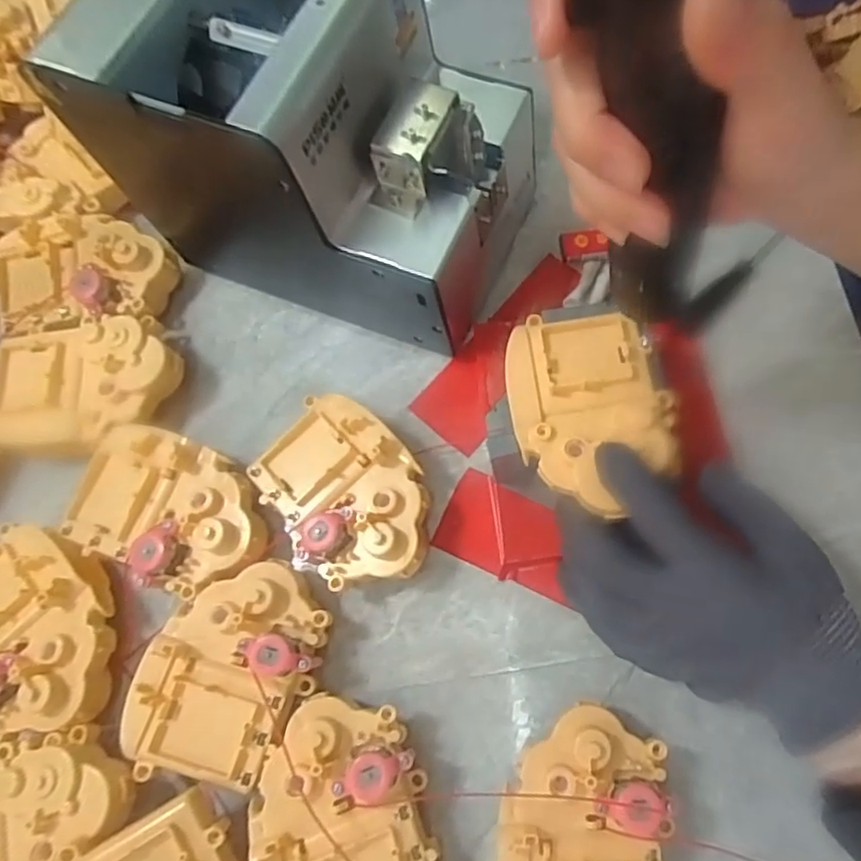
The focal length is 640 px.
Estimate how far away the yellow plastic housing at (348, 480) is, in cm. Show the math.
Edges: (309, 398), (400, 578)
True size ~ 10.3 cm
Apparent size = sqrt((400 - 309)**2 + (578 - 398)**2) = 202 px
Distance = focal length * true size / apparent size = 640 * 10.3 / 202 = 32.6 cm
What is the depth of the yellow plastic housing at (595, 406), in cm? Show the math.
Edges: (604, 312), (604, 519)
True size ~ 9.7 cm
Apparent size = 519 - 312 = 207 px
Distance = focal length * true size / apparent size = 640 * 9.7 / 207 = 30.0 cm
